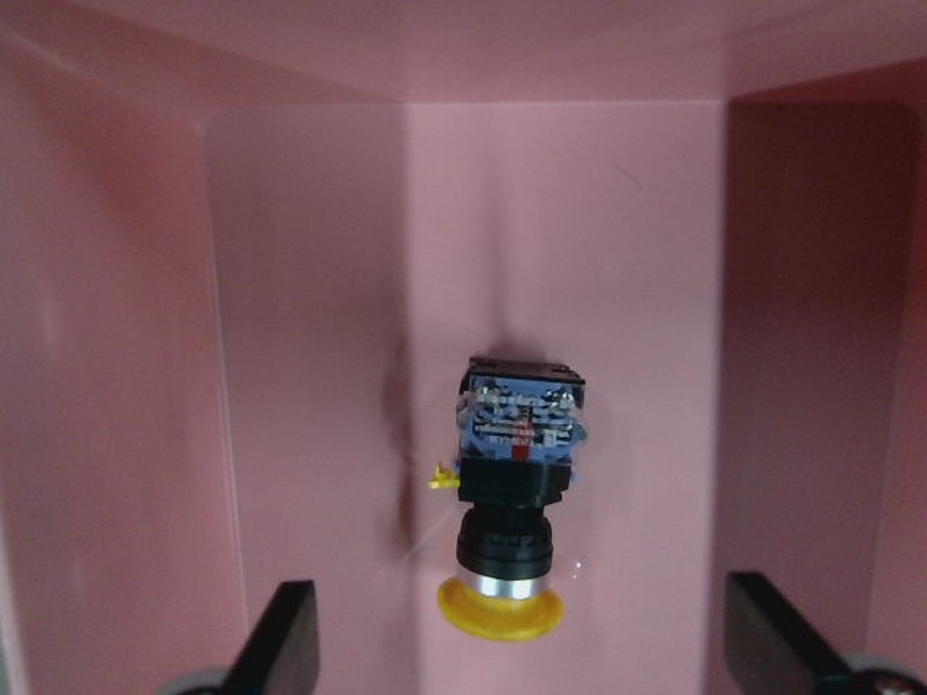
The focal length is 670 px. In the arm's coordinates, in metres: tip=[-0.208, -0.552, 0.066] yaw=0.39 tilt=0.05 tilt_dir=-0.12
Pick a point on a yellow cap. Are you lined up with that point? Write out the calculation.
Yellow cap: pixel (490, 618)
Going straight down, the gripper lands at: (504, 540)
Gap right in the image ≈ -0.005 m
Gap up in the image ≈ -0.023 m
Image right, in the arm's axes = (cos(yaw), sin(yaw)) = (cos(0.39), sin(0.39)) = (0.925, 0.380)
Image up, in the arm's axes = (-sin(yaw), cos(yaw)) = (-0.380, 0.925)
Move = gap right * image right + gap up * image up = -0.005 * (0.925, 0.380) + (-0.023) * (-0.380, 0.925) = (0.004, -0.023) m
Target = tip + move = (-0.208, -0.552) + (0.004, -0.023) = (-0.204, -0.575) m
Length of the move = sqrt(0.004^2 + (-0.023)^2) = 0.023 m
Lined up (within 0.02 m)? 0.023 >= 0.02, so no
